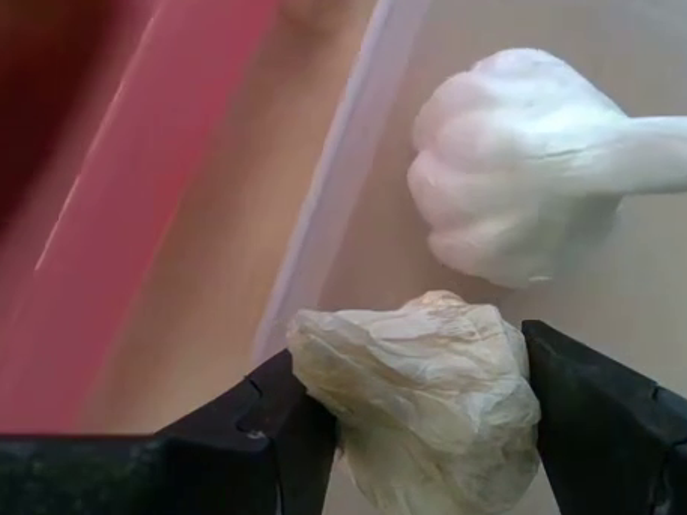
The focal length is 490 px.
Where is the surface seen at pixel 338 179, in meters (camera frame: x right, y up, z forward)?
(-0.001, 0.023, 0.147)

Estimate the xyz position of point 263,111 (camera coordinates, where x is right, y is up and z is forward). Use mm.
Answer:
(-23, 43, 145)

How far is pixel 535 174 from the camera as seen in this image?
9.8 centimetres

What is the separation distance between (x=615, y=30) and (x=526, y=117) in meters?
0.071

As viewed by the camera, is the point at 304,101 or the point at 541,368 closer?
the point at 541,368

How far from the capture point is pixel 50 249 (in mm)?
147

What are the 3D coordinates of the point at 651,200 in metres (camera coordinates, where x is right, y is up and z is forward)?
(0.097, 0.018, 0.146)

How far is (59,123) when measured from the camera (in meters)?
0.140

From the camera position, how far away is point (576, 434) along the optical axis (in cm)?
6.7

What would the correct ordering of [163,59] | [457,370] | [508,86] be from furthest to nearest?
[163,59], [508,86], [457,370]

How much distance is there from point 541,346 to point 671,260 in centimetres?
9.6

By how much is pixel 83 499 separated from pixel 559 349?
72 millimetres

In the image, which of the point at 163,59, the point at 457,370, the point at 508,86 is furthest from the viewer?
the point at 163,59

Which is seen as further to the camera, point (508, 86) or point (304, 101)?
point (304, 101)

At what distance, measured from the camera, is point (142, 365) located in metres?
0.153

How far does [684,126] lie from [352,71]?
8.8cm

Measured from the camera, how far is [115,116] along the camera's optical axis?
5.64 inches

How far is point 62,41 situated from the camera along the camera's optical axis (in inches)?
5.26

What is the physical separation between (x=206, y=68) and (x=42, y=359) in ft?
0.325

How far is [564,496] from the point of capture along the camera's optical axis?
7.1 centimetres

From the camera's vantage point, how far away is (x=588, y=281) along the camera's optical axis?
149 mm

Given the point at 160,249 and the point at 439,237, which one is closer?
the point at 439,237

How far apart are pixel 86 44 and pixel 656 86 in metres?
0.167
